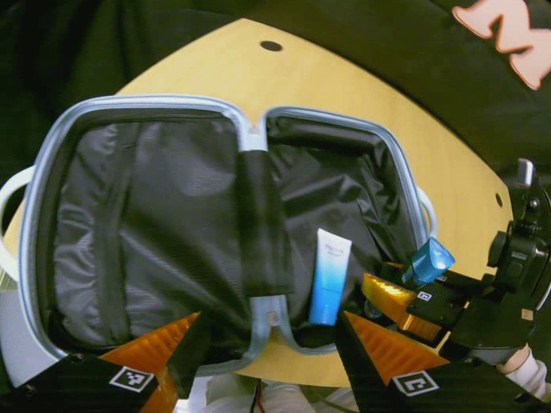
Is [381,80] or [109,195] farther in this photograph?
[381,80]

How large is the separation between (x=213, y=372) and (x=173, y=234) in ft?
0.50

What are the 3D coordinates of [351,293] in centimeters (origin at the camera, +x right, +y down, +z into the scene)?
(9.7, 12.5, 29.6)

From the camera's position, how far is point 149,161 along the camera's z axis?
241mm

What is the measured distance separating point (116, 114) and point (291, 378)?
410 millimetres

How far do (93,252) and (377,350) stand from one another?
238mm

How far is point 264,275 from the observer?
20.9 cm

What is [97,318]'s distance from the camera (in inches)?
6.63

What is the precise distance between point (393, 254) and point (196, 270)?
262 millimetres

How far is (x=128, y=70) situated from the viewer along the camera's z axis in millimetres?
681

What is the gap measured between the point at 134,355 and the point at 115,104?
0.28 metres

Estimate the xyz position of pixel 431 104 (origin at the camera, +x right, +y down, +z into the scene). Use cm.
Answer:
(43.9, -33.5, 56.3)

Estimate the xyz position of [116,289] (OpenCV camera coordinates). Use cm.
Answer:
(-14.4, 8.4, 18.4)

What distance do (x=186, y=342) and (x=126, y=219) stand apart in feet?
0.52

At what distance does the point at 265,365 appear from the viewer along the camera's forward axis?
23.6 cm

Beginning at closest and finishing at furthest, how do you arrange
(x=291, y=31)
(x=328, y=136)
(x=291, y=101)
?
1. (x=328, y=136)
2. (x=291, y=101)
3. (x=291, y=31)

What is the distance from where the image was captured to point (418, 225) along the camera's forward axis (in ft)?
1.00

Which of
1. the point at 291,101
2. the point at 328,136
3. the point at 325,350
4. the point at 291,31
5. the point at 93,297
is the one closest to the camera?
the point at 93,297

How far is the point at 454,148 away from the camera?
1.923 feet

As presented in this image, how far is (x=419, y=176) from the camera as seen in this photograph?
0.46m

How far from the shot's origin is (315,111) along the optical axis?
0.31 m

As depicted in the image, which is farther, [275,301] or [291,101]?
[291,101]

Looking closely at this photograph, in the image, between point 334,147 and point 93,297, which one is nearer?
point 93,297
